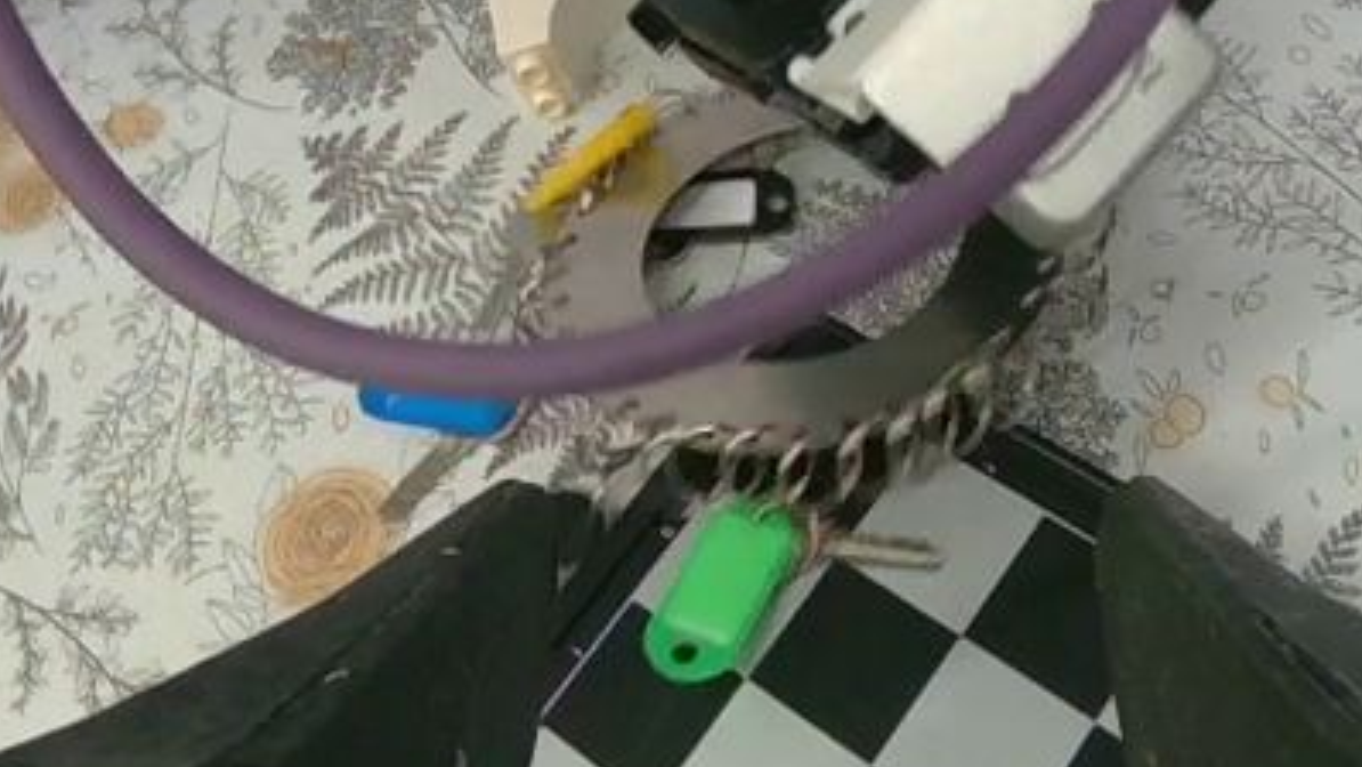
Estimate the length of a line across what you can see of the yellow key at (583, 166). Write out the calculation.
Real size ≈ 4.6 cm
Edge pixels: (528, 210), (654, 111)
Apparent size = √((654 − 528)² + (210 − 111)²) = 160 px
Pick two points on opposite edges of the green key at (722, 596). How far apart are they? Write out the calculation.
Real size ≈ 4.4 cm
Edge pixels: (679, 681), (769, 508)
Apparent size = √((769 − 679)² + (681 − 508)²) = 195 px
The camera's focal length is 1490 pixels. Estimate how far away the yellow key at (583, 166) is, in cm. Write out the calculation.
Distance = focal length × real size / apparent size = 1490 × 4.6 / 160 = 42.8 cm
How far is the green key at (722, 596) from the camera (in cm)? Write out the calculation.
Distance = focal length × real size / apparent size = 1490 × 4.4 / 195 = 33.6 cm
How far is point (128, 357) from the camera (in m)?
0.437
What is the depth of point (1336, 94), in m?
0.416
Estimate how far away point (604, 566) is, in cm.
36.0
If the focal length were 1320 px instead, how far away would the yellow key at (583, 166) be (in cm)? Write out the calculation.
Distance = focal length × real size / apparent size = 1320 × 4.6 / 160 = 37.9 cm
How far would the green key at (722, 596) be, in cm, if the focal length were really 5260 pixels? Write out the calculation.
Distance = focal length × real size / apparent size = 5260 × 4.4 / 195 = 118.7 cm
